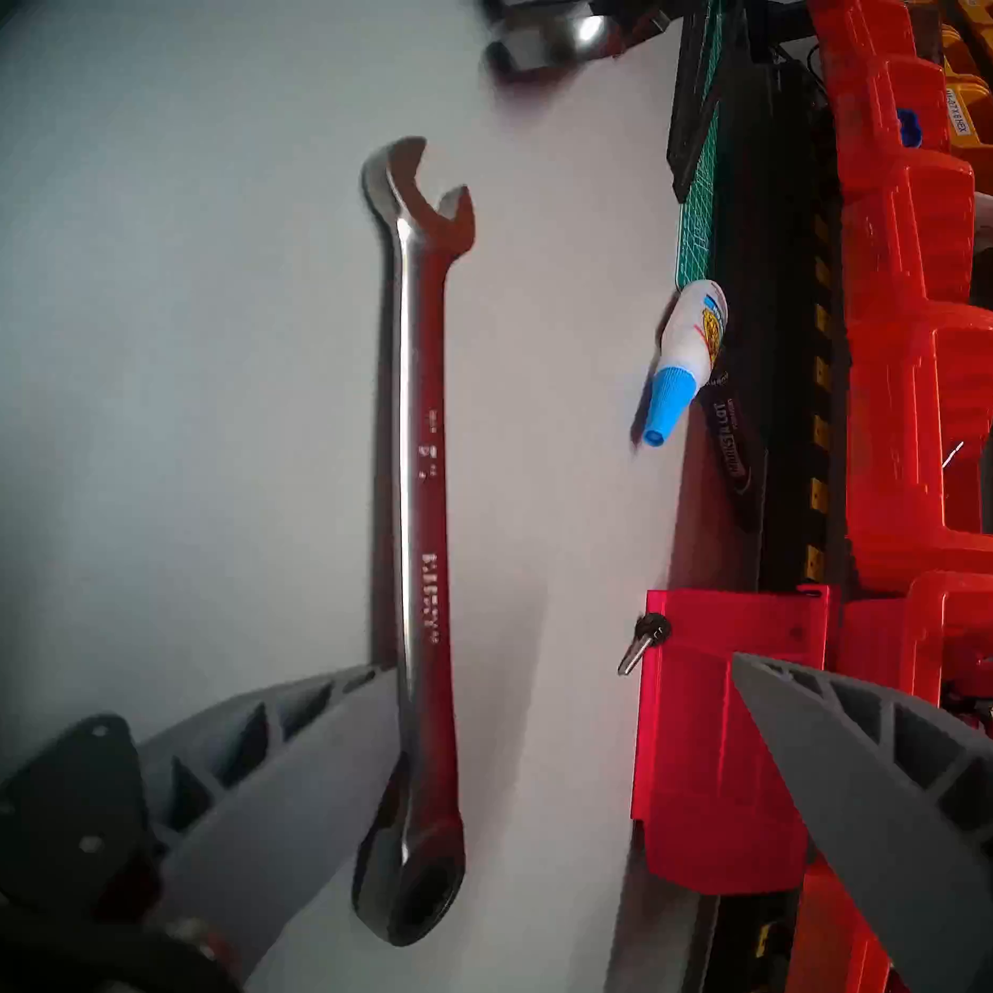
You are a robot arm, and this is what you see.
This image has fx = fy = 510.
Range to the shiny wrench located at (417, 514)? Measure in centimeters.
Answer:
The camera is 10.7 centimeters from the shiny wrench located at (417, 514).
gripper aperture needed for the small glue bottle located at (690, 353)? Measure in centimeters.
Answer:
I'd say 2.7 centimeters.
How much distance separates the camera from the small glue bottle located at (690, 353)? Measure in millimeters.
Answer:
About 226 millimeters.
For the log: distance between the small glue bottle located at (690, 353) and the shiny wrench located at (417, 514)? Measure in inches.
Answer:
My estimate is 6.4 inches.
